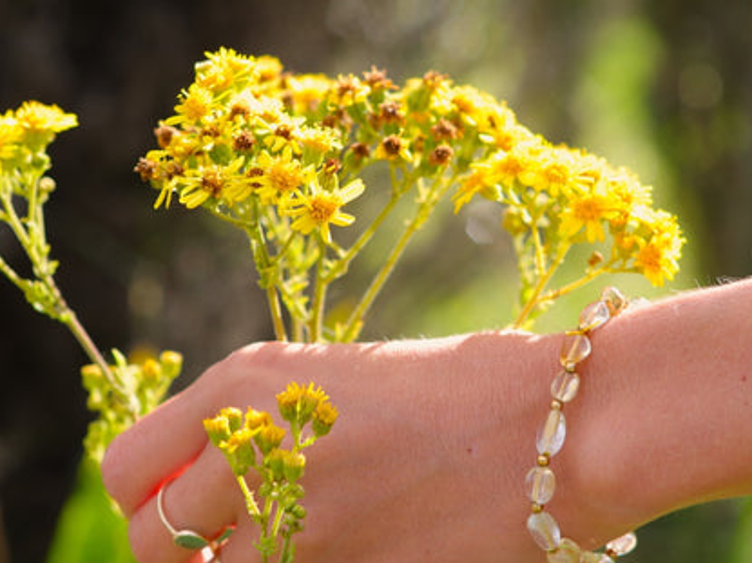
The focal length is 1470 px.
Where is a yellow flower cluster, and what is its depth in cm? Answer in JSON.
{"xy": [408, 131], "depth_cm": 34.8}
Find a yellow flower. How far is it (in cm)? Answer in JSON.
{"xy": [323, 207], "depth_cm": 30.7}
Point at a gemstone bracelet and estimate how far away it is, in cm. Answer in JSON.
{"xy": [551, 448], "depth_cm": 31.2}
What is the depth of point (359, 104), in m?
0.346
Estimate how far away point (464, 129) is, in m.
0.346
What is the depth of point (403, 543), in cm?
31.8
